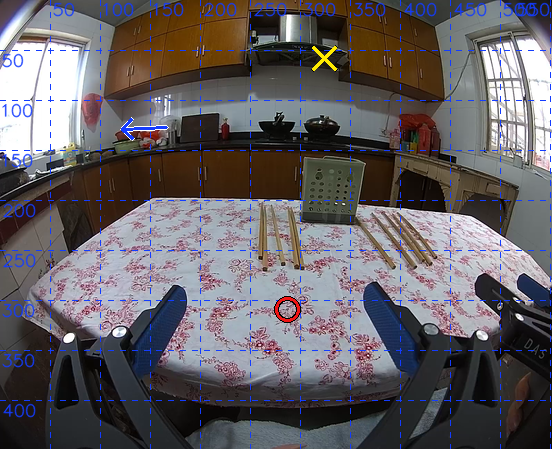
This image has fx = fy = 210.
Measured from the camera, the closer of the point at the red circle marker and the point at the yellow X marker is the point at the red circle marker.
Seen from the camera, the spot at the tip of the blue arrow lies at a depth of 1944 millimetres.
